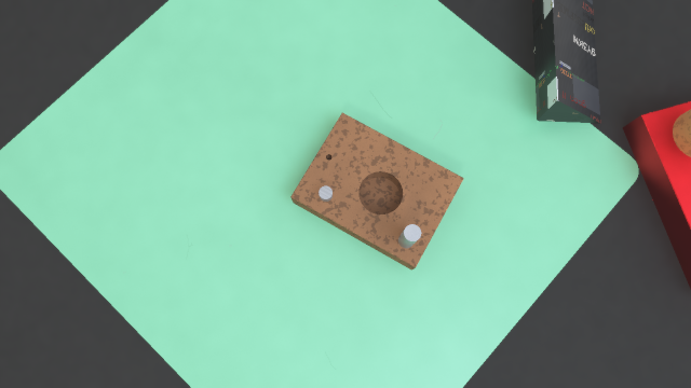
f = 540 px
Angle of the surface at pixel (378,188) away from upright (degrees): 90
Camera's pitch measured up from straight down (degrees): 13
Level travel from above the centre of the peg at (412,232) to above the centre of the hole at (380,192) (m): 0.04
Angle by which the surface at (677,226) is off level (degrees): 90
